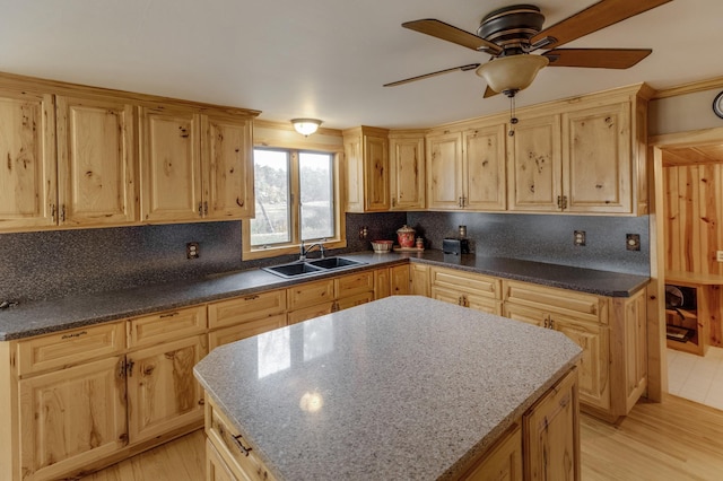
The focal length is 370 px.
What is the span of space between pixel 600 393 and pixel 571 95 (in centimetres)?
206

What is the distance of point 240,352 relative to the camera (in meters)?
1.51

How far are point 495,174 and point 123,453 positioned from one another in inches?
131

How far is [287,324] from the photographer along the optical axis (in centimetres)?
282

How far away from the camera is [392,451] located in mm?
914

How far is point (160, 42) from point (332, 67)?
0.82 metres

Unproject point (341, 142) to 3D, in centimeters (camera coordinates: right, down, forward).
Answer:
(-20, -101, 383)

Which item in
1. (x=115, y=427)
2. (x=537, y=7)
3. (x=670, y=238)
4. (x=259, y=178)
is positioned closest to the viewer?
(x=537, y=7)

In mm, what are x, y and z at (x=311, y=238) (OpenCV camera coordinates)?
(-503, -17, 3715)

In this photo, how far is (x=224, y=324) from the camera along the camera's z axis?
2.52m

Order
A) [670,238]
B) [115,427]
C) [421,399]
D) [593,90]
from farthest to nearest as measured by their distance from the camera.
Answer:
[670,238]
[593,90]
[115,427]
[421,399]

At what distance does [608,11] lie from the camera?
1161 mm

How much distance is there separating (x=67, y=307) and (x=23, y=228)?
497mm

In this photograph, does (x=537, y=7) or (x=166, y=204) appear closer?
(x=537, y=7)

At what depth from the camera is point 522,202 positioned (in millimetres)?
3084

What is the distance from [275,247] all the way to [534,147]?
2376 millimetres

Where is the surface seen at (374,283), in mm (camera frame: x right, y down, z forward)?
(119, 399, 3402)

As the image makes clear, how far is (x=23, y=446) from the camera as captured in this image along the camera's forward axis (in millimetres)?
1875

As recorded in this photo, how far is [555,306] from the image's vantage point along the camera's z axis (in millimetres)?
2641

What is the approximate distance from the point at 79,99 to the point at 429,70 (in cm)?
205

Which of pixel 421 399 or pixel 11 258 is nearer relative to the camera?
pixel 421 399

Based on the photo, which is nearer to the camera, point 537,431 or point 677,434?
point 537,431

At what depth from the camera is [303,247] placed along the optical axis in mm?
3484
